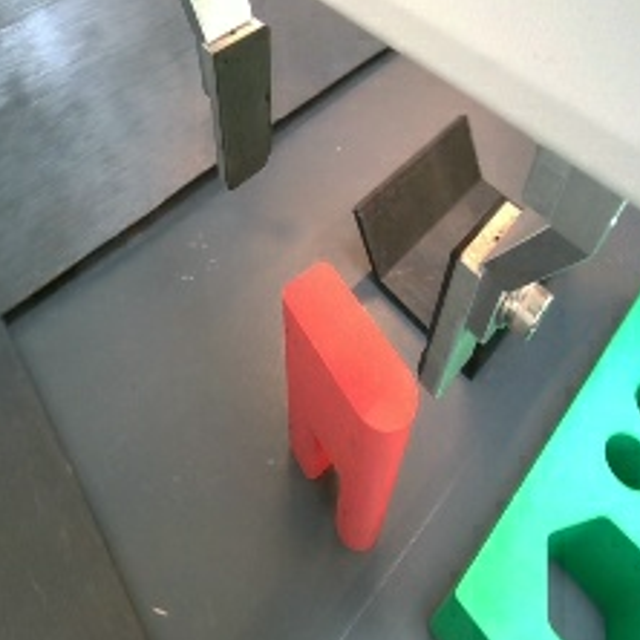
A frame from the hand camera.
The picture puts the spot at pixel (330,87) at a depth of 42.9 centimetres.
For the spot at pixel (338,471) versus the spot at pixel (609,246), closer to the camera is the spot at pixel (338,471).
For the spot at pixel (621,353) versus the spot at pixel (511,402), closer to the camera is the spot at pixel (621,353).
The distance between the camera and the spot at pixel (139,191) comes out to 32.9 centimetres.
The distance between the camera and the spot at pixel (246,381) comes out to 27.8 centimetres.
